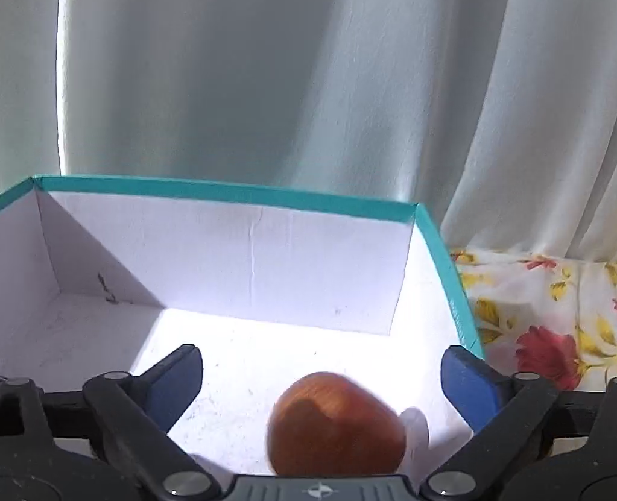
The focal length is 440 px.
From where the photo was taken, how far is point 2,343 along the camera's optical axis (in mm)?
270

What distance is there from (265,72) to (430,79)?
127 mm

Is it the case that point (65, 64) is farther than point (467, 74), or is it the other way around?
point (467, 74)

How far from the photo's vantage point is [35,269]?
0.998 ft

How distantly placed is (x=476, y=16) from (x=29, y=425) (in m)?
0.362

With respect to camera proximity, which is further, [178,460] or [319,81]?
[319,81]

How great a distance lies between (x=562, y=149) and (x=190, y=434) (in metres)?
0.373

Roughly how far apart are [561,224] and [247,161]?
0.310 metres

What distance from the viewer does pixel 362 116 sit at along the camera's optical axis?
1.135 ft

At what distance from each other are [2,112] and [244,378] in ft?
0.983

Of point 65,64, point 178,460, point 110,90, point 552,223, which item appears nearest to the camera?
point 178,460

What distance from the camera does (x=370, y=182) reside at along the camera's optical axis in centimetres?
37.7

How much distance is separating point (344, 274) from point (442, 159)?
144 mm

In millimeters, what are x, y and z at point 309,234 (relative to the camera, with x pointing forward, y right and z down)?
(294, 1, -10)

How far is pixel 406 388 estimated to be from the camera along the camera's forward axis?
0.842 ft

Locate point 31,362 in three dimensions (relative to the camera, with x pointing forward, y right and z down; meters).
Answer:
(0.269, -0.197, 0.080)

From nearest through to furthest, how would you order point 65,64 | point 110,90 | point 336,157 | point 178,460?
1. point 178,460
2. point 65,64
3. point 110,90
4. point 336,157

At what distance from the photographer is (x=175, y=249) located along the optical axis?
0.313m

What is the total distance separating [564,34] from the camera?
0.958ft

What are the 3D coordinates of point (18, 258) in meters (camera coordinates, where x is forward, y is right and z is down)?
(0.285, -0.215, 0.007)

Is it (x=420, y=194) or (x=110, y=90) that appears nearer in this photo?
(x=110, y=90)

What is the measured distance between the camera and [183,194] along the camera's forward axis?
0.958 ft

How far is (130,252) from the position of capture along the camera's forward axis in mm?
316
